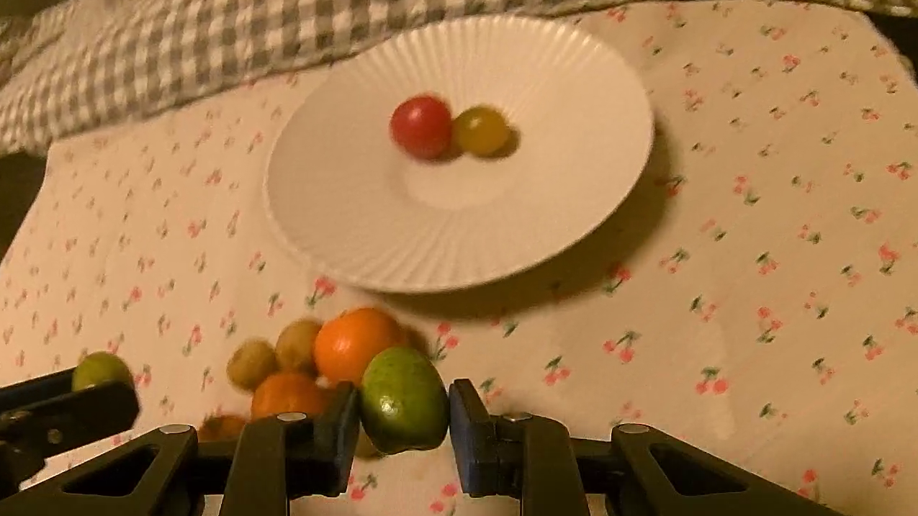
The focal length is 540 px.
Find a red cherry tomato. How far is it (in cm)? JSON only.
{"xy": [423, 122], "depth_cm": 29.9}
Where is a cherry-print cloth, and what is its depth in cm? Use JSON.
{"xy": [779, 301], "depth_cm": 20.5}
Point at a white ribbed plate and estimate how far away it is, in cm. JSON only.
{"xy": [371, 216], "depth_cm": 28.9}
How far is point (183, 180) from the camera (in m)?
0.40
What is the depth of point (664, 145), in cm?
27.7
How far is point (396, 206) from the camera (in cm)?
29.7
